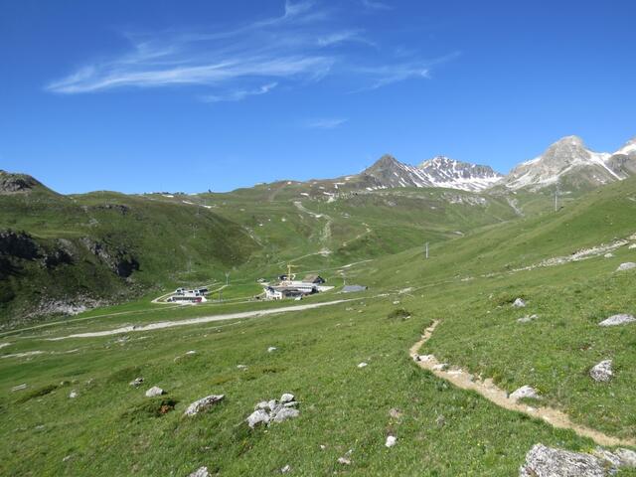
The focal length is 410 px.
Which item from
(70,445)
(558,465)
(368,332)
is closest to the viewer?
(558,465)

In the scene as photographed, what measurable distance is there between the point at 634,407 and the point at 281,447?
52.4 ft

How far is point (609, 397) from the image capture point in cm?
1834

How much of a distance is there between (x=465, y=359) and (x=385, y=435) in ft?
30.1

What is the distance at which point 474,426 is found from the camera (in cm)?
1834

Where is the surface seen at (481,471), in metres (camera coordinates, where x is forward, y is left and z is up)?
(14.77, -5.84, -8.32)

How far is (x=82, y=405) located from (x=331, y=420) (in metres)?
31.0

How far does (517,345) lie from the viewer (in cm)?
2573

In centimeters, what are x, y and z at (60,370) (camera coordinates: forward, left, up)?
(7131, 4448, -2271)

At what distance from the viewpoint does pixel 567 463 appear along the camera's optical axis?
13.7 metres

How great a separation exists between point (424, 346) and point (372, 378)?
8073 millimetres

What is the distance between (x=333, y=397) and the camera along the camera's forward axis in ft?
81.5

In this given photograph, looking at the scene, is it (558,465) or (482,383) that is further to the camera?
(482,383)

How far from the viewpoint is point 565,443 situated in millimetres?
15383

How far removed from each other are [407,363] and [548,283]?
114ft

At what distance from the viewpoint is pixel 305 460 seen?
19.6 metres

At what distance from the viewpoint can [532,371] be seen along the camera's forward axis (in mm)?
22250

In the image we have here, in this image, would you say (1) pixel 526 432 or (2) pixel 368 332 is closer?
(1) pixel 526 432

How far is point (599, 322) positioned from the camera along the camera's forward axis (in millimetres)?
26281

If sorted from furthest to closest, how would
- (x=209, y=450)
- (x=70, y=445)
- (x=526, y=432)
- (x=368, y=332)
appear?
(x=368, y=332), (x=70, y=445), (x=209, y=450), (x=526, y=432)

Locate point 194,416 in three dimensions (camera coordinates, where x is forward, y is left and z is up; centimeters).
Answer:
(2672, 800, -1153)

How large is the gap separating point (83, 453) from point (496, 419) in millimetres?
26346
